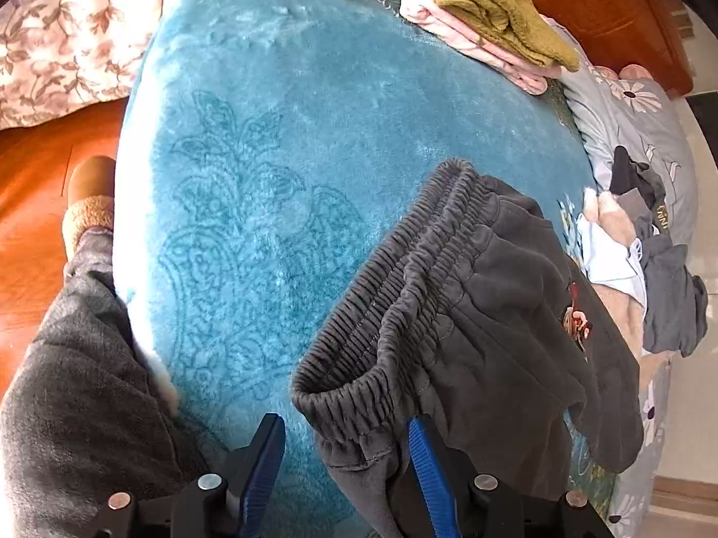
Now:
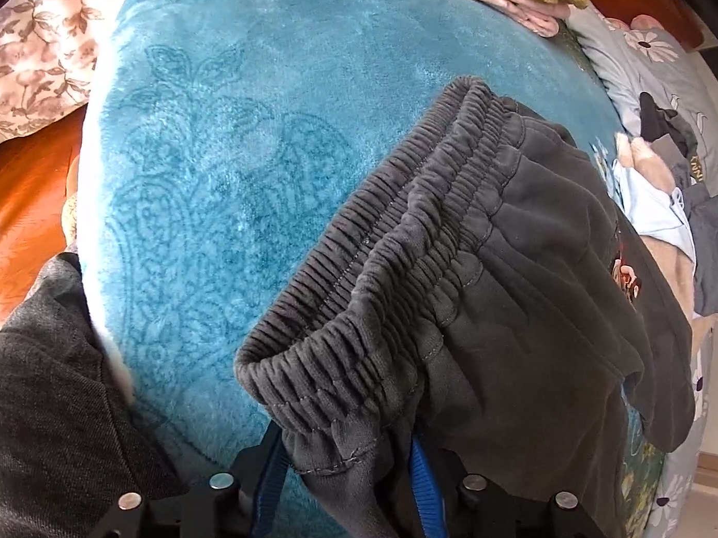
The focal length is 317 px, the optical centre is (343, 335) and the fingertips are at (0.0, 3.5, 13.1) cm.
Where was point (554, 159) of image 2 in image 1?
[520, 231]
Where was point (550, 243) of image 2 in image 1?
[508, 303]
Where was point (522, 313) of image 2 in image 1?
[481, 358]
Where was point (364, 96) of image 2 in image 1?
[376, 173]
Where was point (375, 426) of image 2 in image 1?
[389, 438]
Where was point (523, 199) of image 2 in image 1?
[490, 268]
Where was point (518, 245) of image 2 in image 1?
[482, 307]
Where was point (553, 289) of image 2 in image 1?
[507, 339]
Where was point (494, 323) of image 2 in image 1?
[461, 366]
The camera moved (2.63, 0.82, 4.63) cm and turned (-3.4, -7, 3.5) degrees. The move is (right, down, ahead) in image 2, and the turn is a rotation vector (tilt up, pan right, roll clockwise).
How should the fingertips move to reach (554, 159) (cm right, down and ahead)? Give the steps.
Match in image 1: (520, 231)
Lens distortion: too large to triangulate
Depth ≈ 14.3 cm
Right of the camera ≈ 13.2 cm
Down from the camera ≈ -11.1 cm
Offset = (right, down, depth) - fingertips = (13.2, -11.1, 14.3) - (0.0, 3.5, 13.1) = (13.2, -14.6, 1.2) cm
Between the fingers? no
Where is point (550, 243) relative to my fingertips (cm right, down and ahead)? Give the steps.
Match in image 1: (508, 303)
Lens distortion: too large to triangulate
Depth ≈ 14.3 cm
Right of the camera ≈ 11.4 cm
Down from the camera ≈ -5.1 cm
Offset = (right, down, depth) - fingertips = (11.4, -5.1, 14.3) - (0.0, 3.5, 13.1) = (11.4, -8.6, 1.2) cm
Between the fingers? no
